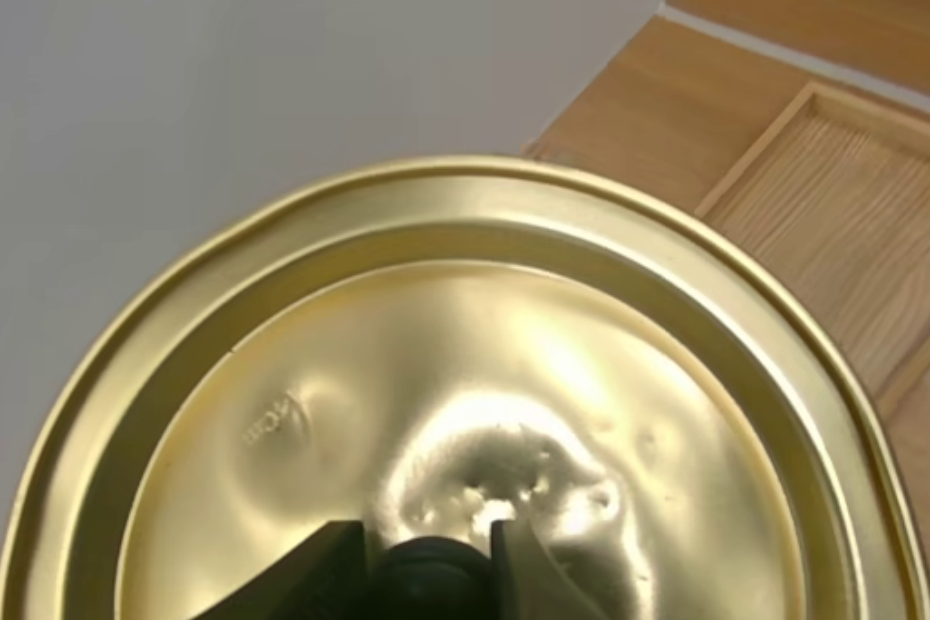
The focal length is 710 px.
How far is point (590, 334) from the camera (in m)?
0.139
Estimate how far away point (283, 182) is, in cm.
39.3
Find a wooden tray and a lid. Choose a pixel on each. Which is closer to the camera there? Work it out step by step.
Wooden tray: pixel (887, 216), depth ≈ 41.7 cm
Lid: pixel (441, 347), depth ≈ 14.1 cm
Depths: 14.1 < 41.7
Answer: lid
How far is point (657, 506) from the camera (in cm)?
13.5
